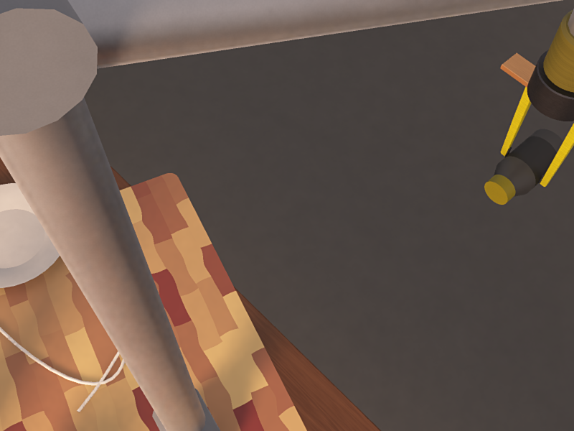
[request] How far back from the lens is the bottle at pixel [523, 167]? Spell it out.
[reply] seventy-three centimetres
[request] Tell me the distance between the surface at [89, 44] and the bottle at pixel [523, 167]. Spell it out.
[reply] fifty-seven centimetres
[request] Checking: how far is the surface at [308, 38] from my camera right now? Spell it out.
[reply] two hundred forty-one centimetres
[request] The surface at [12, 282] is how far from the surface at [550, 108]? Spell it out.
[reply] seventy-five centimetres
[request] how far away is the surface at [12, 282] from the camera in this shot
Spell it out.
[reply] one hundred centimetres
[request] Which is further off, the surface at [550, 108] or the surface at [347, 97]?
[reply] the surface at [347, 97]
